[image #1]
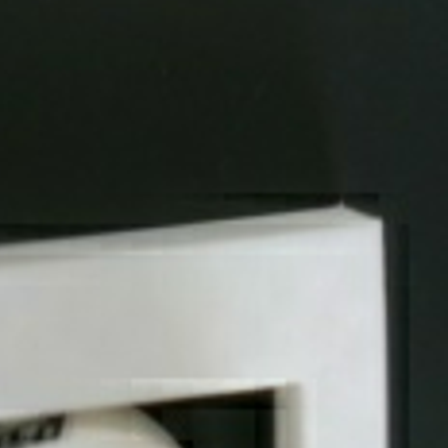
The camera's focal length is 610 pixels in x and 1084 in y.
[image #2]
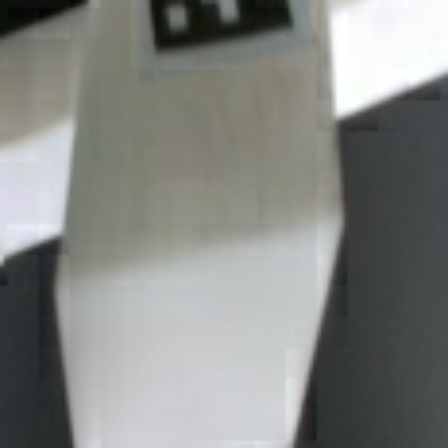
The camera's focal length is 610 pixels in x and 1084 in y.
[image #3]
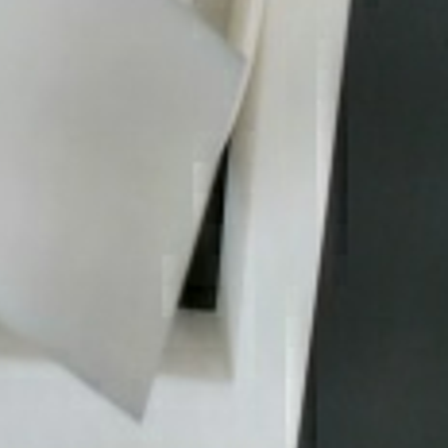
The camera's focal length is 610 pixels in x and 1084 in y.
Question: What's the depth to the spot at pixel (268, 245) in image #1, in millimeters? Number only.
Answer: 142

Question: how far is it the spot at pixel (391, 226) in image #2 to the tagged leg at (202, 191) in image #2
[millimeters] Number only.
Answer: 180

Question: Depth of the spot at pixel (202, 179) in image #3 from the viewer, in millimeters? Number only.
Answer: 91

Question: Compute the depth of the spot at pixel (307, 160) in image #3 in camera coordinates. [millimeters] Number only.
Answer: 161

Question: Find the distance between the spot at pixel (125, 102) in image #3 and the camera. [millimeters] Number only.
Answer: 87

